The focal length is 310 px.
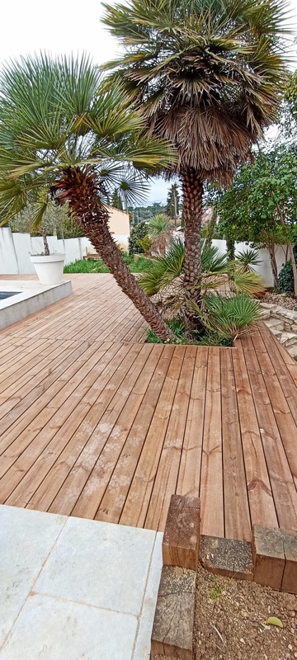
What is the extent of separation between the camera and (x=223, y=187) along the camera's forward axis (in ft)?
12.6

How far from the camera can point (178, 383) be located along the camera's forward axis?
112 inches

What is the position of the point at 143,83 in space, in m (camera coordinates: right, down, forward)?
(-0.05, -2.45, 3.08)

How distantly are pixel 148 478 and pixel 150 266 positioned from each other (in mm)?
2838

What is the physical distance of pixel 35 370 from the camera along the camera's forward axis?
3.22 metres

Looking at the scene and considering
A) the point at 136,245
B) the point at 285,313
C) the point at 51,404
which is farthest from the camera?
the point at 136,245

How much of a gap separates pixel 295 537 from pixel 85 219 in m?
2.77

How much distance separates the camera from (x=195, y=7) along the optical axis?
2.83m

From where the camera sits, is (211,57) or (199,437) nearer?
(199,437)

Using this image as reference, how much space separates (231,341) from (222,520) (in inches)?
100

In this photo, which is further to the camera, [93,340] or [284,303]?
[284,303]

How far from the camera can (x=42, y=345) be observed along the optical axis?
3934 millimetres

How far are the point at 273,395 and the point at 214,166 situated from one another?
2.31 m

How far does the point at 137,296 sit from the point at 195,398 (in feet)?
4.35

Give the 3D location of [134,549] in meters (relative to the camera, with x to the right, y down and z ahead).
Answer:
(-0.06, 0.99, 1.40)

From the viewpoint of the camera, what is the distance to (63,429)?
2.27 metres

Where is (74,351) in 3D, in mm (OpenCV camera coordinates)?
(-876, 259, 3672)

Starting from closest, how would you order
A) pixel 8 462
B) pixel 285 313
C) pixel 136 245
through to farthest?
pixel 8 462 → pixel 285 313 → pixel 136 245

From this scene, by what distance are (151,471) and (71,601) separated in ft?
2.44

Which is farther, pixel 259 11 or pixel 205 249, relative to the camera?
pixel 205 249

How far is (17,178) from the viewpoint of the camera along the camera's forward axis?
241 centimetres

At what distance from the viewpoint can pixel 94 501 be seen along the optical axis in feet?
5.47

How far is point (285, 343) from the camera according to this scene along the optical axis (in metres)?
4.55
